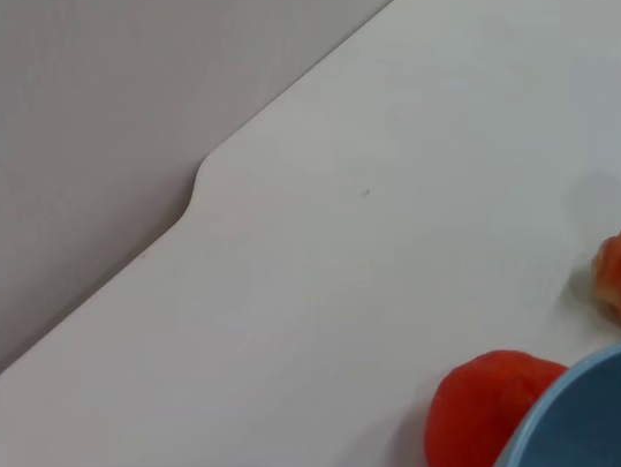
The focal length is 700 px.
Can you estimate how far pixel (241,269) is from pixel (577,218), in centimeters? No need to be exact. 20
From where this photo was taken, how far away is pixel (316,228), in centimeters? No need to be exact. 41
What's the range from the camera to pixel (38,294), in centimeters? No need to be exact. 38
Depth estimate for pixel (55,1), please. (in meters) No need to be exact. 0.30
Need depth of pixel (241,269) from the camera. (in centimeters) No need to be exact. 39
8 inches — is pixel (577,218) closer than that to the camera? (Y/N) N
